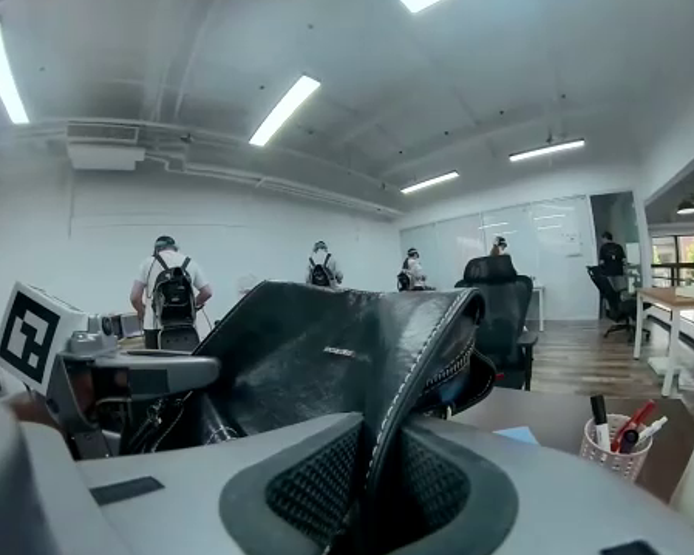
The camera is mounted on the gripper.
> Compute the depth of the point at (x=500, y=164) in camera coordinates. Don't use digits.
fourteen feet
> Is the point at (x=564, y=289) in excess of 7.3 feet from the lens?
yes
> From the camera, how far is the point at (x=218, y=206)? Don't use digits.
eleven feet
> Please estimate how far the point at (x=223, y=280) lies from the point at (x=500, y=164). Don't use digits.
nineteen feet
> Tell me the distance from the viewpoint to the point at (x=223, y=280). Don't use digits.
eleven feet
